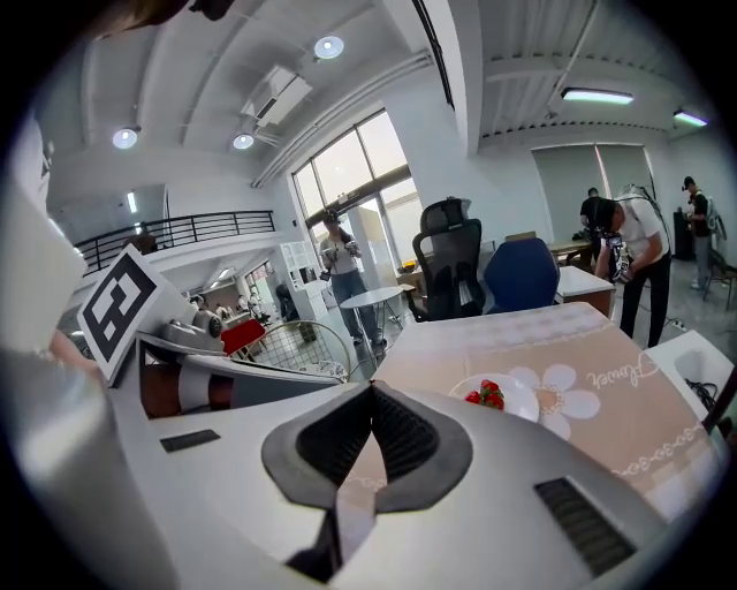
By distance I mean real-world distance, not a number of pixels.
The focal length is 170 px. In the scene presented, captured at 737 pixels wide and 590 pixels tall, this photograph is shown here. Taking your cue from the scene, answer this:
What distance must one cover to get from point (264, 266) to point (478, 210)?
691.3cm

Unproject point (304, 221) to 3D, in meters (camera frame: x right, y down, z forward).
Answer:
(-2.161, -2.381, 5.154)

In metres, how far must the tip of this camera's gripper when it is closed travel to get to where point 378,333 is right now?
2.026

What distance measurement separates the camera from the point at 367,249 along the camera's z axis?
3076 millimetres

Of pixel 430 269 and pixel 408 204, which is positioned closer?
pixel 430 269

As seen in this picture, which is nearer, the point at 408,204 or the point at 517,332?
the point at 517,332

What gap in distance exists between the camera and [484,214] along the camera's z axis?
2.909 m

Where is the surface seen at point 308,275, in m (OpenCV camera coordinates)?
(-1.646, -0.508, 4.329)

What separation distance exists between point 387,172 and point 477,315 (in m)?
4.052

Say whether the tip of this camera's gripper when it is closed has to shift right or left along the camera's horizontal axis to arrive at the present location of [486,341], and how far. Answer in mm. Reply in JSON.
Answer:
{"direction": "right", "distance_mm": 311}

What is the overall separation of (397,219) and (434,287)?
3.472 m

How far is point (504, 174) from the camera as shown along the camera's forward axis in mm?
2460

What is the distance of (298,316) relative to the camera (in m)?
4.238

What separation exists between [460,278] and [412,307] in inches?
17.09

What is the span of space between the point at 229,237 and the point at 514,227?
6.984 metres

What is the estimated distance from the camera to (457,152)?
2.704 m

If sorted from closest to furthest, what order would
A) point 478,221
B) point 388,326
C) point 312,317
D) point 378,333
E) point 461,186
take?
point 478,221, point 378,333, point 388,326, point 461,186, point 312,317

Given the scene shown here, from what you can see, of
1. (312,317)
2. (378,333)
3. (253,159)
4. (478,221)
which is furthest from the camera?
(253,159)

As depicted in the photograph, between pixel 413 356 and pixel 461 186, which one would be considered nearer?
pixel 413 356

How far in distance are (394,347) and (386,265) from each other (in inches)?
126.60

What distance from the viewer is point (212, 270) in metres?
4.660

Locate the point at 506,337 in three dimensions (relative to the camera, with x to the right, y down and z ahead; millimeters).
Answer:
(354, 109, 385)

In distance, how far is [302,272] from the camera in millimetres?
4166

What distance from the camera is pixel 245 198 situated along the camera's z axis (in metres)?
4.531

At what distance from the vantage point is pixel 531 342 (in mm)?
323

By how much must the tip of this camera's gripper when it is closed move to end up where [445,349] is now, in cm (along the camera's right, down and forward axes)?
(20.6, 9.3, 33.2)

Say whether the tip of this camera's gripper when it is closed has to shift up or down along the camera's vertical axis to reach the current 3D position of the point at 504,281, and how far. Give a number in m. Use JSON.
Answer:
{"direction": "up", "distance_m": 0.137}
